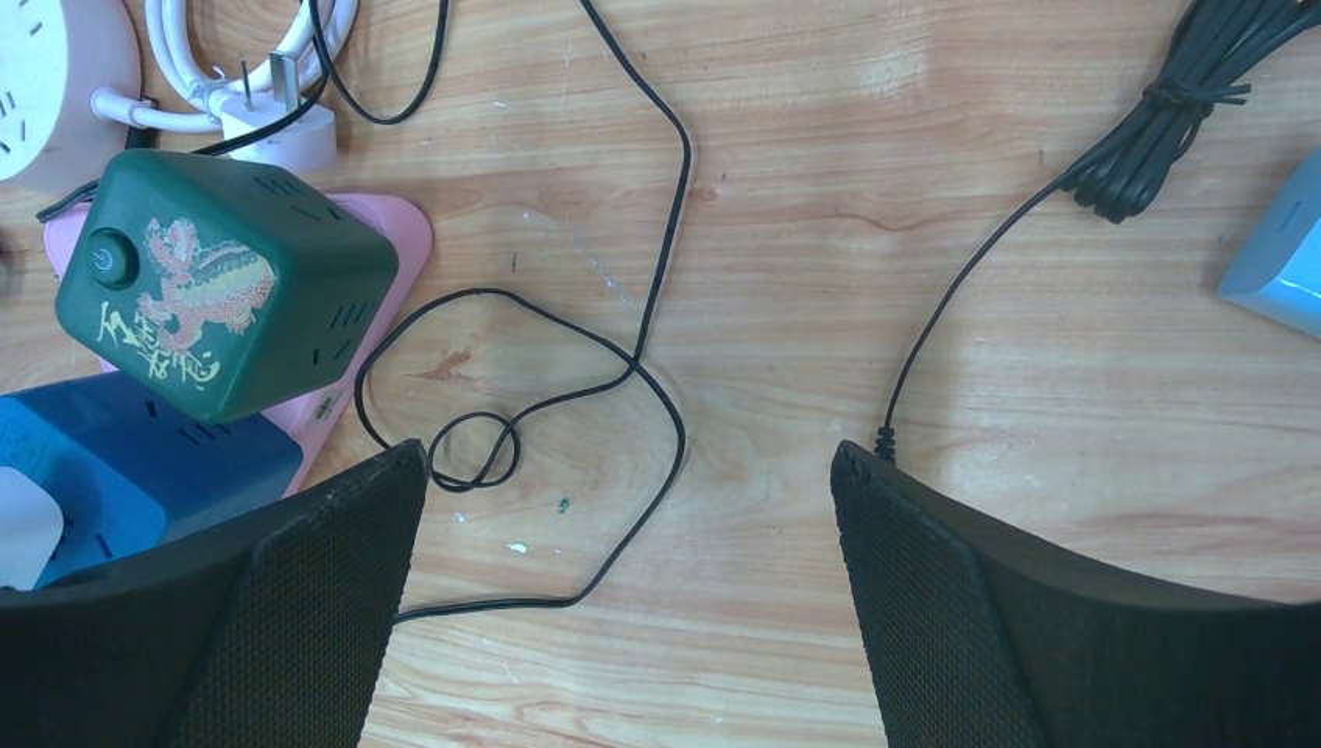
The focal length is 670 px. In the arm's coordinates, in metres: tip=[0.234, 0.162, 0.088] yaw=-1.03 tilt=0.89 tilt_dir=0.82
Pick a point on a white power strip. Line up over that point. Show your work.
White power strip: pixel (66, 38)
Where the gripper would land: (710, 424)
Gap right in the image ≈ -0.248 m
Gap up in the image ≈ 0.146 m
Image right, in the arm's axes = (cos(yaw), sin(yaw)) = (cos(-1.03), sin(-1.03)) = (0.515, -0.857)
Image up, in the arm's axes = (-sin(yaw), cos(yaw)) = (0.857, 0.515)
Move = gap right * image right + gap up * image up = -0.248 * (0.515, -0.857) + 0.146 * (0.857, 0.515) = (-0.003, 0.288) m
Target = tip + move = (0.234, 0.162) + (-0.003, 0.288) = (0.231, 0.450) m
Distance to move = sqrt((-0.003)^2 + 0.288^2) = 0.288 m
Lined up before moving (within 0.02 m)? 0.288 >= 0.02, so no
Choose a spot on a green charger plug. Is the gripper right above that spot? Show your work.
Green charger plug: pixel (226, 284)
Where the gripper would land: (710, 424)
Gap right in the image ≈ -0.100 m
Gap up in the image ≈ 0.041 m
Image right, in the arm's axes = (cos(yaw), sin(yaw)) = (cos(-1.03), sin(-1.03)) = (0.515, -0.857)
Image up, in the arm's axes = (-sin(yaw), cos(yaw)) = (0.857, 0.515)
Move = gap right * image right + gap up * image up = -0.100 * (0.515, -0.857) + 0.041 * (0.857, 0.515) = (-0.016, 0.107) m
Target = tip + move = (0.234, 0.162) + (-0.016, 0.107) = (0.218, 0.269) m
Distance to move = sqrt((-0.016)^2 + 0.107^2) = 0.108 m
Lined up (within 0.02 m)? 0.108 >= 0.02, so no
